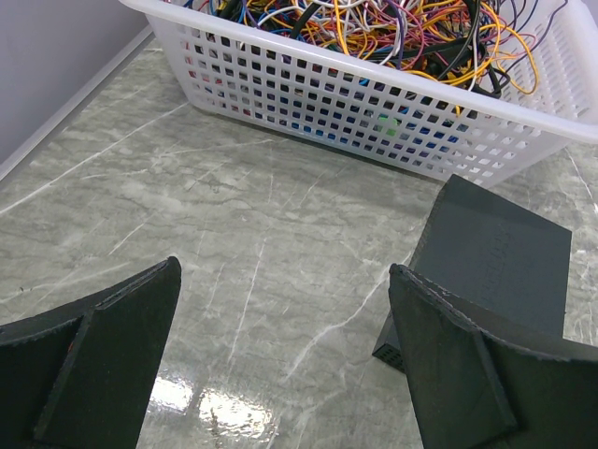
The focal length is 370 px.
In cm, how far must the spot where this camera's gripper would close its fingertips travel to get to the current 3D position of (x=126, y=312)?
6.3

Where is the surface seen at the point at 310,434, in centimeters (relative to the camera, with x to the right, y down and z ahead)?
(0.7, 11.3, 19.7)

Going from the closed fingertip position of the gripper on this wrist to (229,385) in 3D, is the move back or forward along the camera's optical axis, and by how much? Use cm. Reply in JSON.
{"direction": "forward", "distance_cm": 5.6}

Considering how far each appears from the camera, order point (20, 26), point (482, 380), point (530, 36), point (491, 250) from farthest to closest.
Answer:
point (530, 36)
point (20, 26)
point (491, 250)
point (482, 380)

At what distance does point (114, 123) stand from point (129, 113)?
17mm

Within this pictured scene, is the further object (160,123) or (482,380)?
(160,123)

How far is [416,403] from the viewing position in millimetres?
114

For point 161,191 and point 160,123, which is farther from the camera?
point 160,123

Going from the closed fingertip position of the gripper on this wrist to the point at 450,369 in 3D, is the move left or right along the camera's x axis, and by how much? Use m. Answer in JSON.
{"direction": "right", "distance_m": 0.043}

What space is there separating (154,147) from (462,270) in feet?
0.820

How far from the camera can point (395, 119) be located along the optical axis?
25.8 cm

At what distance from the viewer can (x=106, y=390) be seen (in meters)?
0.093

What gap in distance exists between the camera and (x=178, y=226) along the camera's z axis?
0.258 m

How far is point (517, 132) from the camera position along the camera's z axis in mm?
235

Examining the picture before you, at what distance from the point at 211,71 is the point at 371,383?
9.39 inches

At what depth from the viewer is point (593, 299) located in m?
0.275

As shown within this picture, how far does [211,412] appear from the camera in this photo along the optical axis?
0.644ft

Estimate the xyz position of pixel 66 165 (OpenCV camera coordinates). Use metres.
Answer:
(-0.174, -0.047, 0.273)

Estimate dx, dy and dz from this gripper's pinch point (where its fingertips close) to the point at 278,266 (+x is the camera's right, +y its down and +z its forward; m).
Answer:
(-0.007, 0.009, 0.102)

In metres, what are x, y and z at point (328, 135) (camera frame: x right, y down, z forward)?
(0.025, -0.075, 0.300)

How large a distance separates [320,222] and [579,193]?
0.848 ft

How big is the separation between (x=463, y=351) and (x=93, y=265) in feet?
0.741

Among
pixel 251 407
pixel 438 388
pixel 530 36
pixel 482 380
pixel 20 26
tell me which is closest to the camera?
pixel 482 380

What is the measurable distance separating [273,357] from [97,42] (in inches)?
14.17

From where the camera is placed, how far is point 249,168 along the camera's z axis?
0.974ft

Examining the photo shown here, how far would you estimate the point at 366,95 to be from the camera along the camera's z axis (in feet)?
0.800

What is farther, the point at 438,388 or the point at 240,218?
the point at 240,218
